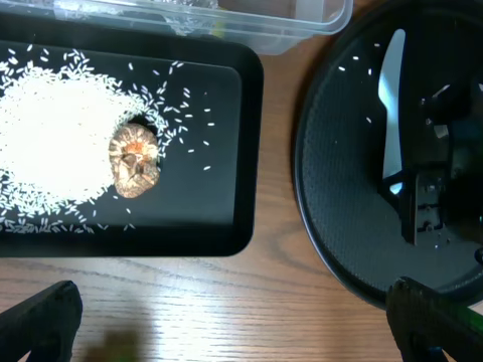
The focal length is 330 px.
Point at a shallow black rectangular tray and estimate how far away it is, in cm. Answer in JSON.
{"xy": [193, 214], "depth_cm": 32.3}
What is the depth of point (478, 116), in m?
0.180
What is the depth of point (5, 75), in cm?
27.5
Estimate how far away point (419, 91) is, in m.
0.362
